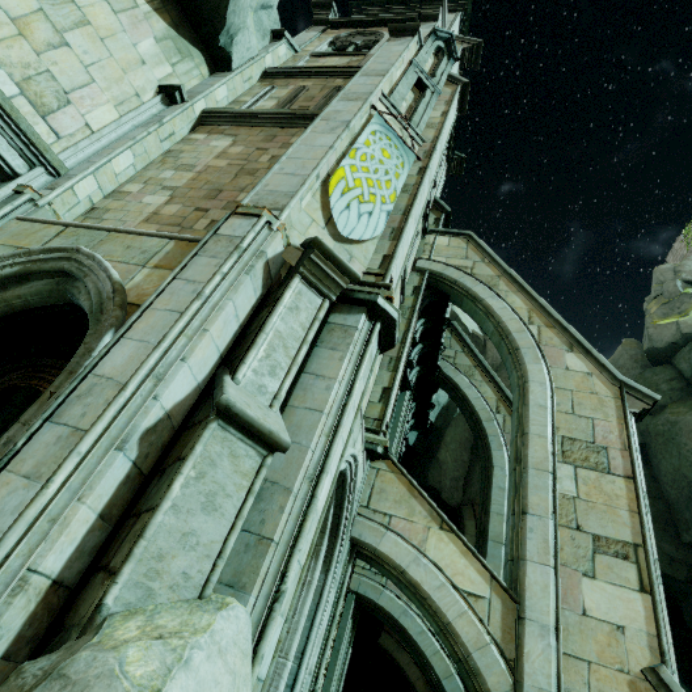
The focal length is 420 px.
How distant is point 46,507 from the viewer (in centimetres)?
297

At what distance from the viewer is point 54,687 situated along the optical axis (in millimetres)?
2072

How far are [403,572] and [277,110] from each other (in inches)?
392

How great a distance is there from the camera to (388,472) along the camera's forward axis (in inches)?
349

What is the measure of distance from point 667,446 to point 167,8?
22276 millimetres

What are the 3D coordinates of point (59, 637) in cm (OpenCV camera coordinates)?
(-203, 206, 284)

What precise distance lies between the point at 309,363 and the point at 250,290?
3.85 ft

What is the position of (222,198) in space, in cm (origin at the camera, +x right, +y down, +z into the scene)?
(-221, -261, 733)

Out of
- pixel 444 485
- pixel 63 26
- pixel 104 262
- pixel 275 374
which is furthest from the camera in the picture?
pixel 444 485

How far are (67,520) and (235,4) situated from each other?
1215 cm

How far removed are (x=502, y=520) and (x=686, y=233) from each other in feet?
77.5

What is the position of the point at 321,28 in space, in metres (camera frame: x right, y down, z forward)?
(-0.97, -12.19, 16.15)

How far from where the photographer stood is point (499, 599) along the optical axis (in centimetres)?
722

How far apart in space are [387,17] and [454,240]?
875cm

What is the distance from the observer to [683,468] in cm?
1635

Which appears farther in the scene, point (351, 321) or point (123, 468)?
point (351, 321)

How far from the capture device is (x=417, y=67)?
38.7 feet

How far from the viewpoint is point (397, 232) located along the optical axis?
754cm

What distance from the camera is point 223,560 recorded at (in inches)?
128

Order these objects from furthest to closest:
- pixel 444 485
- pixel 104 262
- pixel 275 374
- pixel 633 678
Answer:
pixel 444 485 > pixel 633 678 > pixel 104 262 > pixel 275 374

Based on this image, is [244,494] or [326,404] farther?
[326,404]

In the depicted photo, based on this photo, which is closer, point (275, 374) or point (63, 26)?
point (275, 374)

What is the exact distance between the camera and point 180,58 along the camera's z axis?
33.1 feet
